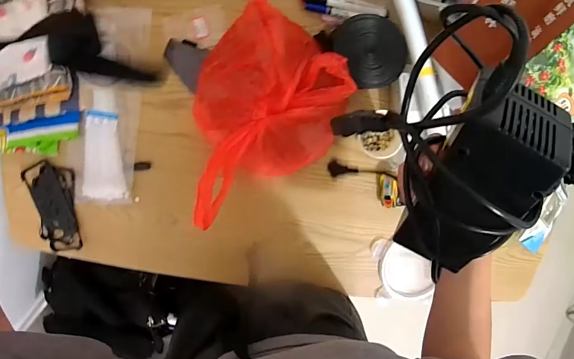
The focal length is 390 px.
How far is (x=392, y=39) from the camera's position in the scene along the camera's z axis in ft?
1.788

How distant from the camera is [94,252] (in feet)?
2.132

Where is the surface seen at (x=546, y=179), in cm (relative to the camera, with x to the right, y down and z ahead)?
(16.0, -0.2, 19.9)

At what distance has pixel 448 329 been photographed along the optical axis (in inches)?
15.31

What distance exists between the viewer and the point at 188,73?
599 mm

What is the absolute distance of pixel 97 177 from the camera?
24.08 inches

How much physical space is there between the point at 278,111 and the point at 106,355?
1.312 ft

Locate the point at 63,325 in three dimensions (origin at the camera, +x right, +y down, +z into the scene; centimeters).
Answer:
(-53.7, 35.4, 77.2)

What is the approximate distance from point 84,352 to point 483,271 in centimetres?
42.8

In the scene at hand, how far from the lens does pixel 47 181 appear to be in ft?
2.010

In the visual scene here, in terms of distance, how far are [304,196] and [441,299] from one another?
0.302m

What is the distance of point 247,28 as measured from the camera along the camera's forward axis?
0.548 metres

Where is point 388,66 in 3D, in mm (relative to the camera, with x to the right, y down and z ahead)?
(156, -172, 560)

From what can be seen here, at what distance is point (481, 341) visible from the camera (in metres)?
0.377

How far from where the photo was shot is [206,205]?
52.3 cm
